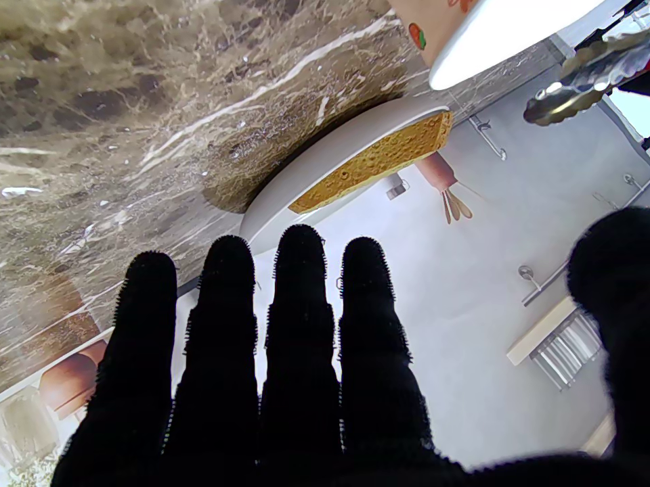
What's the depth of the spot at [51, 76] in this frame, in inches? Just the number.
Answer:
4.2
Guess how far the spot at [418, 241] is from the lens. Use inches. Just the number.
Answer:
30.1
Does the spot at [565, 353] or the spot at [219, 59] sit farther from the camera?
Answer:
spot at [565, 353]
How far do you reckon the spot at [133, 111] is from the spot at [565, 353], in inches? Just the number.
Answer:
32.0
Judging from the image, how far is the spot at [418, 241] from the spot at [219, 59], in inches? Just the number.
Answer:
26.1
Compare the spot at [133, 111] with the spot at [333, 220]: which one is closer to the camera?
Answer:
spot at [133, 111]
